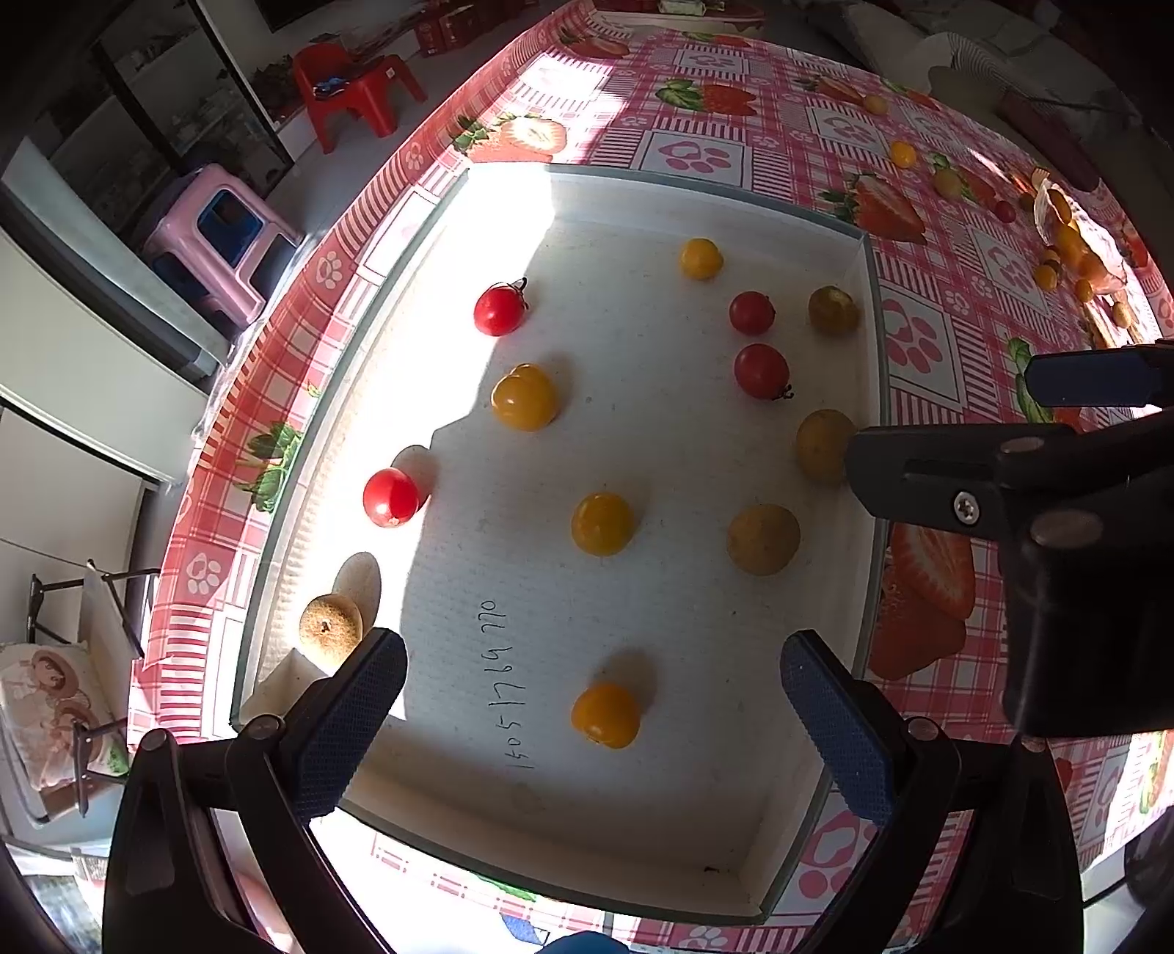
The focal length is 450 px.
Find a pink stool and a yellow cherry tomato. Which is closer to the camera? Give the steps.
Pink stool: at (234, 266), depth ≈ 84.4 cm
Yellow cherry tomato: at (523, 402), depth ≈ 15.5 cm
Depths: 15.5 < 84.4
Closer: yellow cherry tomato
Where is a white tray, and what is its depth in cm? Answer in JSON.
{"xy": [690, 823], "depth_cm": 13.0}
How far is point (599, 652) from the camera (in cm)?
14.9
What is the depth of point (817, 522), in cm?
15.7
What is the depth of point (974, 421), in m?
0.16
